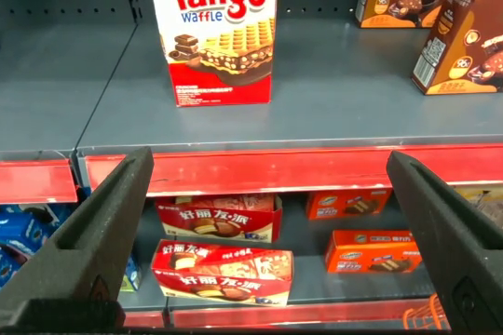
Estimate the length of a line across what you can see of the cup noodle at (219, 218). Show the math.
Physical span ≈ 23.4 cm
Endpoints: (160, 218), (280, 218)
Span in the image = 280 - 160 = 120 px
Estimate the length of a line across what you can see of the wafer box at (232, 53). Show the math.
Physical span ≈ 9.2 cm
Endpoints: (164, 53), (273, 53)
Span in the image = 273 - 164 = 109 px
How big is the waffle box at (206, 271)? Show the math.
Physical span ≈ 22.5 cm
Endpoints: (151, 267), (292, 279)
Span in the image = sqrt((292 - 151)^2 + (279 - 267)^2) = 142 px
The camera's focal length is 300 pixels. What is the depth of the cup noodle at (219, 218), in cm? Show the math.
Depth = focal length * physical span / span in the image = 300 * 23.4 / 120 = 58.5 cm
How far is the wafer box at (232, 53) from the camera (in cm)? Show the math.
Depth = focal length * physical span / span in the image = 300 * 9.2 / 109 = 25.3 cm
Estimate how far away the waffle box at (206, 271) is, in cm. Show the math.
Depth = focal length * physical span / span in the image = 300 * 22.5 / 142 = 47.5 cm
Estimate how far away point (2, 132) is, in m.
0.264
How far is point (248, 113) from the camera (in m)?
0.287
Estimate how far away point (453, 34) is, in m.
0.276
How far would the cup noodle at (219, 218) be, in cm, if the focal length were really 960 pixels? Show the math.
Depth = focal length * physical span / span in the image = 960 * 23.4 / 120 = 187.2 cm
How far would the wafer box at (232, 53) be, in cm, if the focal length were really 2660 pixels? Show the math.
Depth = focal length * physical span / span in the image = 2660 * 9.2 / 109 = 224.5 cm
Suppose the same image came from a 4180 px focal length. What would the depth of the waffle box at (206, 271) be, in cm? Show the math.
Depth = focal length * physical span / span in the image = 4180 * 22.5 / 142 = 662.3 cm
